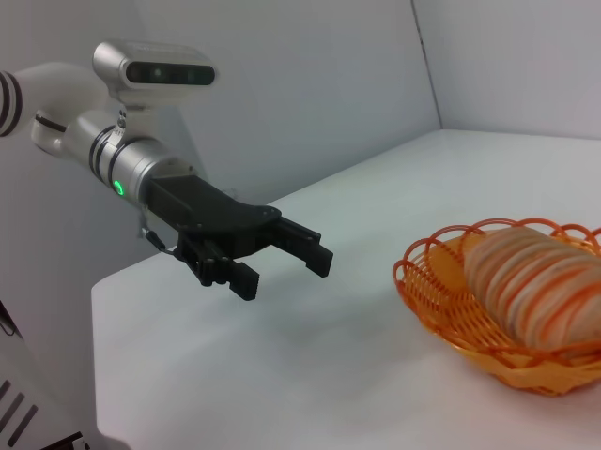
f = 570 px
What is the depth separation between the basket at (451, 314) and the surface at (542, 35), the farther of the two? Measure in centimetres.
27.0

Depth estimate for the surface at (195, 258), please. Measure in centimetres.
38.8

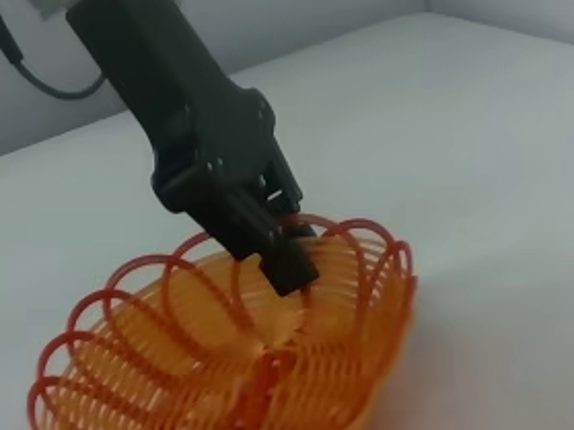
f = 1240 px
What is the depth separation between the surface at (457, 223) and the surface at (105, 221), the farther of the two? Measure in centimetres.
10.6

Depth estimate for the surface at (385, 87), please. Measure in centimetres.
81.4

